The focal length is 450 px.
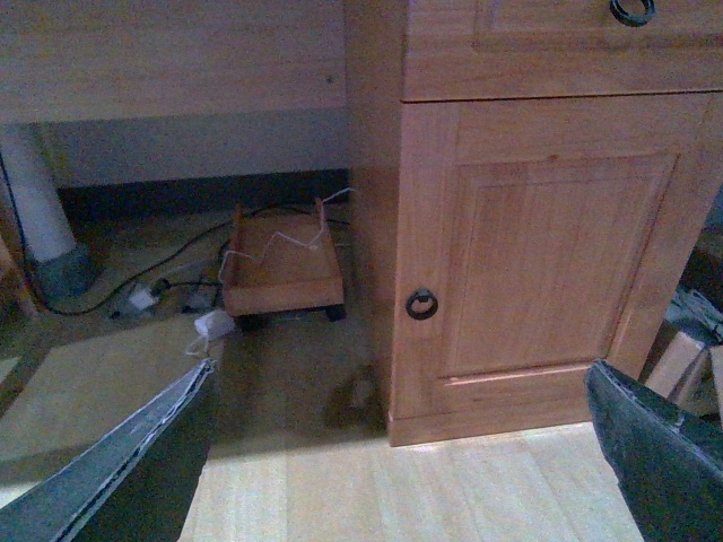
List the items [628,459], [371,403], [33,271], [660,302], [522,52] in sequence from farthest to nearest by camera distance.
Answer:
[33,271] → [371,403] → [660,302] → [522,52] → [628,459]

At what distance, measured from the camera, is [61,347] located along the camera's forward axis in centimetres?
102.1

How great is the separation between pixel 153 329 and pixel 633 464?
113.4 centimetres

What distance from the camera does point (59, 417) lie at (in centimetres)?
82.0

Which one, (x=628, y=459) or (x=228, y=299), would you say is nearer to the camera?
(x=628, y=459)

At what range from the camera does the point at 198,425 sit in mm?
89

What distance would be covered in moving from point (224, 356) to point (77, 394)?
0.285 m

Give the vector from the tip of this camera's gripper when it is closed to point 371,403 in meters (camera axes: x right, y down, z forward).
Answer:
(0.009, 0.211, 0.724)

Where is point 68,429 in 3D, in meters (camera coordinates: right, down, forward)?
(-0.523, 0.273, 0.793)

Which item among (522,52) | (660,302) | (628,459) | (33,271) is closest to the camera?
(628,459)

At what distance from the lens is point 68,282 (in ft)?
3.859

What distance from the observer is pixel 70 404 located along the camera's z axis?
2.786 feet

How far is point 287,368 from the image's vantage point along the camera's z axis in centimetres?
91.2

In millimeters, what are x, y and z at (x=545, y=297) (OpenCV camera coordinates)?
(236, 27, 578)

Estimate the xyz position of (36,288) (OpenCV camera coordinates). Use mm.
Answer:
(-850, 32, 1165)

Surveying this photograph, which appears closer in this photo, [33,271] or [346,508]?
[346,508]

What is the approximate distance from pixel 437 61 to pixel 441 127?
6.0 cm

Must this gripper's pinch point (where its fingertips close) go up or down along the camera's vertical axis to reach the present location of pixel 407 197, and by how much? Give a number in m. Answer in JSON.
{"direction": "up", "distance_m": 0.106}

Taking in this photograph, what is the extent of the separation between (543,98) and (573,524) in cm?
57.0

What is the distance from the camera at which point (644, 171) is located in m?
0.503

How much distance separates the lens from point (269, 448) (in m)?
0.744

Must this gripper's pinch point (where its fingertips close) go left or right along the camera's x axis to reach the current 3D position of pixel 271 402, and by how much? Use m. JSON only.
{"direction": "left", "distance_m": 0.175}

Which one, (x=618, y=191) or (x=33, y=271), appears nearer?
(x=618, y=191)

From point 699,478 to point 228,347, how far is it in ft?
3.194

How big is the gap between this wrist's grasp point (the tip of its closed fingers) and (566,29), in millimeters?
446

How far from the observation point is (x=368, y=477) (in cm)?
69.4

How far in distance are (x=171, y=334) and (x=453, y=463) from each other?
2.293 feet
